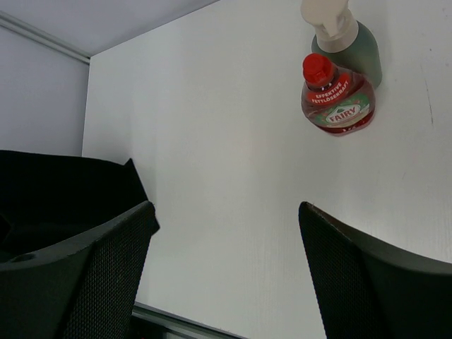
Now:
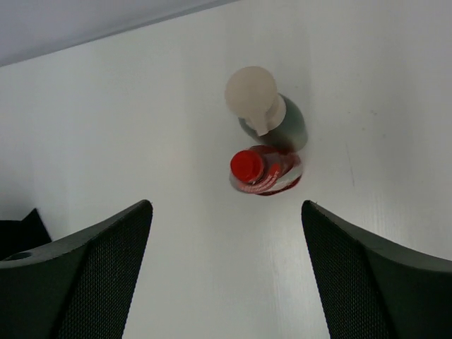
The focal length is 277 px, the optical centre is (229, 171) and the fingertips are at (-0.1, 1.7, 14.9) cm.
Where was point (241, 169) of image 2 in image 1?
[312, 66]
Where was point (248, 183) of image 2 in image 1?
[318, 87]
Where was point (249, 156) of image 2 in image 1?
[320, 56]
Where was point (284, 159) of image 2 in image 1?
[355, 75]
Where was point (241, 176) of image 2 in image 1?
[311, 71]
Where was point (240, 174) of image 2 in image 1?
[310, 69]
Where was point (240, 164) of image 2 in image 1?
[311, 60]
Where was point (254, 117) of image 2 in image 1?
[326, 21]
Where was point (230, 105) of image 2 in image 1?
[305, 16]
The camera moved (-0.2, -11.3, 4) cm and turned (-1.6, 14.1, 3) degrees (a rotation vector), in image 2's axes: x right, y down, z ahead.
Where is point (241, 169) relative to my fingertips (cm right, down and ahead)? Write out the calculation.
Match in image 1: (312, 66)
Lens distortion: small
With the camera's turn undone = (312, 66) rotated by (1.6, -14.1, -3) degrees = (236, 59)
Disparity in y = 59 − 169 = -110 px
Pixels from centre = 59 − 171 = -112 px
Depth = (focal length × move down − pixels from centre × move ahead) ÷ disparity = (277 × (-11.3) − (-112) × 4) ÷ (-110) = (-3130.1 − (-448)) ÷ (-110) = -2682.1 ÷ (-110) = 24.4 cm
Right of the camera = (x − centre x) × depth ÷ focal length = (241 − 229) × 24.4 ÷ 277 = 1.1 cm
Down from the camera = (y − centre y) × depth ÷ focal length = (169 − 171) × 24.4 ÷ 277 = -0.2 cm
Offset = (right, down, depth) − fingertips = (1.1, -0.2, 24.4) − (-0.1, 1.7, 14.9) = (1.2, -1.9, 9.5) cm
Between the fingers? no
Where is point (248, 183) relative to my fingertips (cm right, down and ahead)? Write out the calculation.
Match in image 1: (318, 87)
Lens distortion: small
With the camera's turn undone = (318, 87) rotated by (1.6, -14.1, -3) degrees = (243, 80)
Disparity in y = 80 − 183 = -103 px
Pixels from centre = 80 − 171 = -91 px
Depth = (focal length × move down − pixels from centre × move ahead) ÷ disparity = (277 × (-11.3) − (-91) × 4) ÷ (-103) = (-3130.1 − (-364)) ÷ (-103) = -2766.1 ÷ (-103) = 26.9 cm
Right of the camera = (x − centre x) × depth ÷ focal length = (248 − 229) × 26.9 ÷ 277 = 1.8 cm
Down from the camera = (y − centre y) × depth ÷ focal length = (183 − 171) × 26.9 ÷ 277 = 1.2 cm
Offset = (right, down, depth) − fingertips = (1.8, 1.2, 26.9) − (-0.1, 1.7, 14.9) = (1.9, -0.5, 12.0) cm
Between the fingers? no
